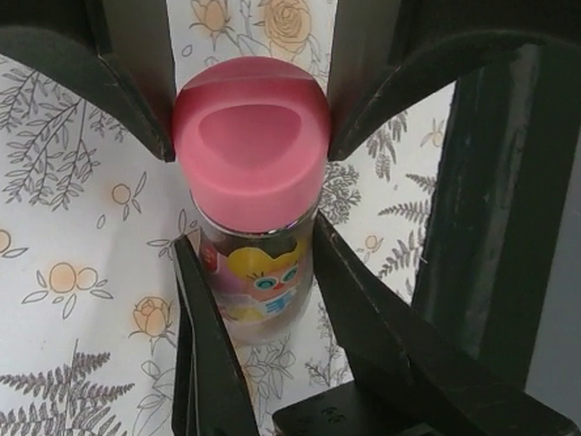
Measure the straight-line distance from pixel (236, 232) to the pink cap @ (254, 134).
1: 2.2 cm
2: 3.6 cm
2
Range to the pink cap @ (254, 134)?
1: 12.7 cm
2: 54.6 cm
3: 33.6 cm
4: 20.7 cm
1
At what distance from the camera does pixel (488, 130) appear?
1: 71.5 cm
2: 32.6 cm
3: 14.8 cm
2
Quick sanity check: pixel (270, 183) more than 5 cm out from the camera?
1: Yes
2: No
1
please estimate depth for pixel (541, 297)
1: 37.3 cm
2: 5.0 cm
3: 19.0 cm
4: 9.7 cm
1
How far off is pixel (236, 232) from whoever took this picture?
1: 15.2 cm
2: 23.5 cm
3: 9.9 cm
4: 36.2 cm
1
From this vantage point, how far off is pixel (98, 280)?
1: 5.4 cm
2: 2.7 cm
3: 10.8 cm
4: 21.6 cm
4
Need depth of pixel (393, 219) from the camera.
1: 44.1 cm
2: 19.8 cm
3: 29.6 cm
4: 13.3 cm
3
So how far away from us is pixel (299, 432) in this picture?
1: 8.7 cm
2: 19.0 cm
2
